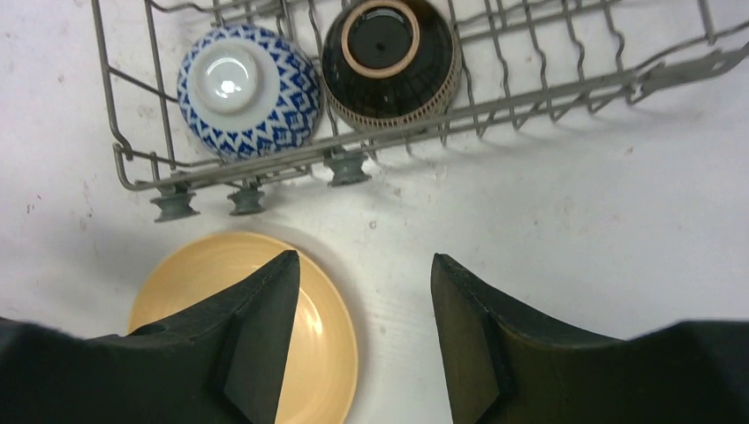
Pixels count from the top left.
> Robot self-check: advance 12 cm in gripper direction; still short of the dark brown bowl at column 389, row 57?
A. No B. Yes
B. Yes
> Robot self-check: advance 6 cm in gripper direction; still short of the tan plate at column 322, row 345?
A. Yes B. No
B. No
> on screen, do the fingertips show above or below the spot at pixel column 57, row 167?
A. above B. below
B. below
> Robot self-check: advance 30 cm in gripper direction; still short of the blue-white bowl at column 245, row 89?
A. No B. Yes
A. No
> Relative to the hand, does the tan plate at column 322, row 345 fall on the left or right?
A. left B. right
A. left
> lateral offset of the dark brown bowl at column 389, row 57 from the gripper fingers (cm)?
1.5 cm to the right
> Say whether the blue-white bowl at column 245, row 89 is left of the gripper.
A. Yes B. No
A. Yes
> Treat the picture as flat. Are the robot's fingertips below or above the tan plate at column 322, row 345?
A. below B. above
B. above
